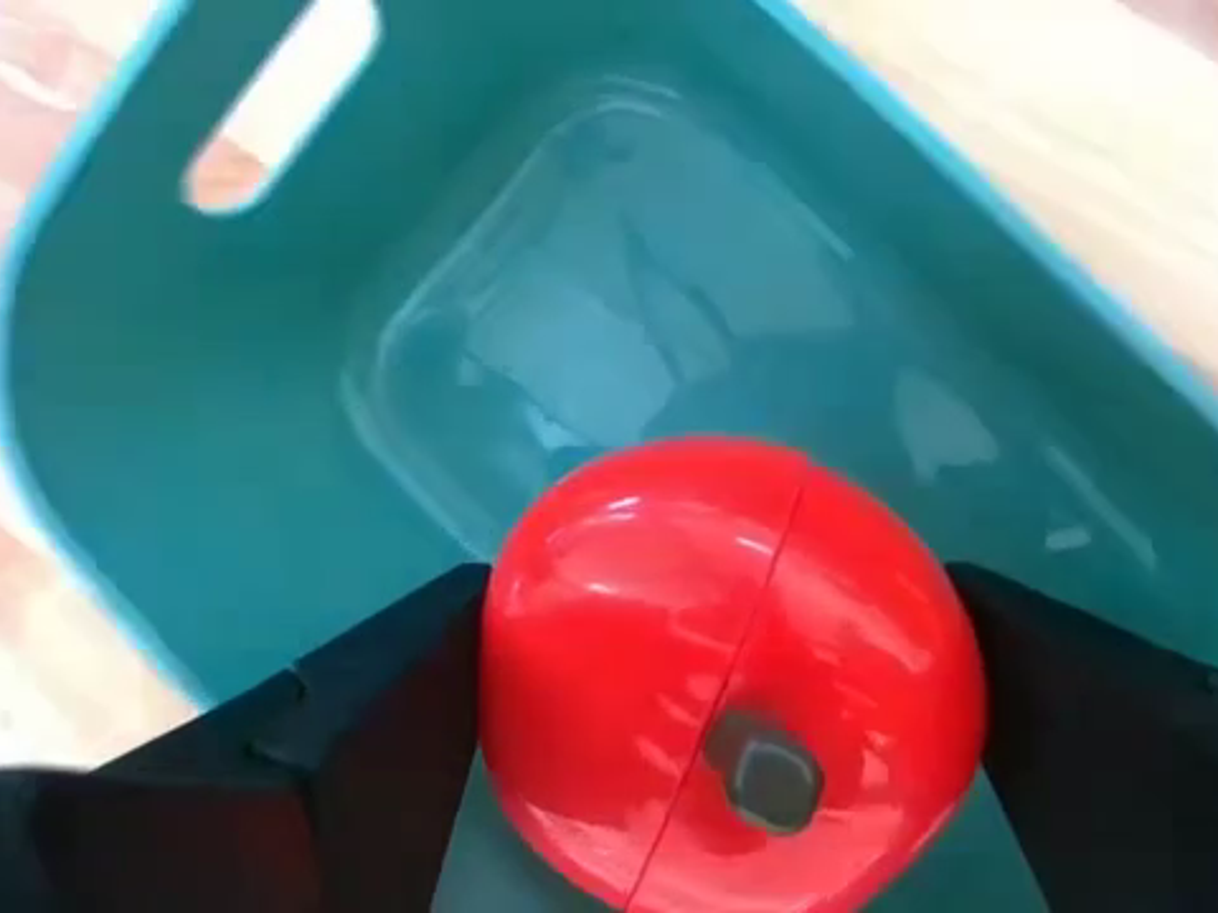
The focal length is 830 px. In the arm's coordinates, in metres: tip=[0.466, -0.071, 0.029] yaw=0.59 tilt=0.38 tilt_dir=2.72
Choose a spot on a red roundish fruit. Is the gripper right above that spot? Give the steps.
Red roundish fruit: at (719, 673)
Where the gripper would land: (727, 608)
Offset right in the image ≈ 0.002 m
Offset up in the image ≈ 0.000 m
Image right, in the arm's axes = (cos(yaw), sin(yaw)) = (cos(0.59), sin(0.59)) = (0.831, 0.556)
Image up, in the arm's axes = (-sin(yaw), cos(yaw)) = (-0.556, 0.831)
Move = offset right × image right + offset up × image up = 0.002 × (0.831, 0.556) + 0.000 × (-0.556, 0.831) = (0.002, 0.001) m
Target = tip + move = (0.466, -0.071) + (0.002, 0.001) = (0.468, -0.070) m
Distance to move = √(0.002² + 0.001²) = 0.002 m
Lined up (within 0.02 m)? 0.002 < 0.02, so yes
